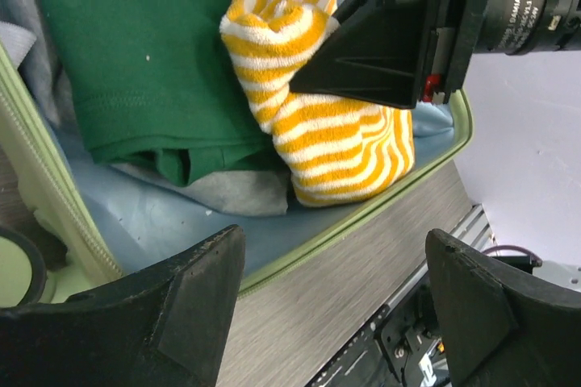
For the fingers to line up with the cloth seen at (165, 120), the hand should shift nine centimetres left.
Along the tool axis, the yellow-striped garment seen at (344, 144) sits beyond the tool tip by ten centimetres.
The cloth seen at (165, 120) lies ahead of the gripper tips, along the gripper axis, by seven centimetres.
